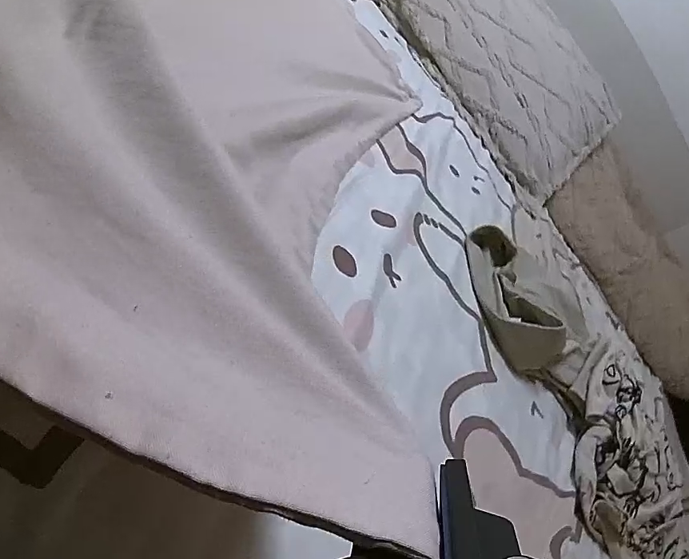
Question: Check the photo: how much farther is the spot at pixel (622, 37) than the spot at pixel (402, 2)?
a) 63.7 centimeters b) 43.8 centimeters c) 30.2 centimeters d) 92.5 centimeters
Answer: c) 30.2 centimeters

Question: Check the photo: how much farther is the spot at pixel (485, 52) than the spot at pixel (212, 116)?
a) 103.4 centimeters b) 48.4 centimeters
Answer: b) 48.4 centimeters

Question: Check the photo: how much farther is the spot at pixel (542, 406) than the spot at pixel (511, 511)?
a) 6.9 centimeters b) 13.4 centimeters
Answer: b) 13.4 centimeters

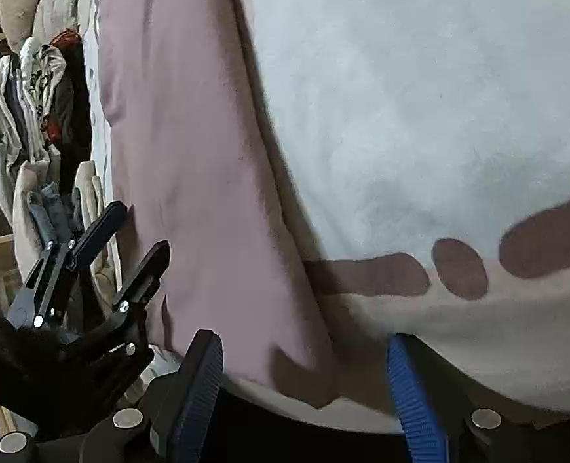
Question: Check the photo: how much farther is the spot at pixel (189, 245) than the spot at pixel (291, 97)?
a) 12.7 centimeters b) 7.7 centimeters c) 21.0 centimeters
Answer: b) 7.7 centimeters

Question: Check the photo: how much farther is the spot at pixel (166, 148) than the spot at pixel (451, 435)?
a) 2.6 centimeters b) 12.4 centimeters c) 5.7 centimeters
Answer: b) 12.4 centimeters

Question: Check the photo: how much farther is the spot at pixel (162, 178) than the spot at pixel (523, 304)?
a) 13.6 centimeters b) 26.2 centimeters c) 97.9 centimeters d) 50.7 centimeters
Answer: a) 13.6 centimeters

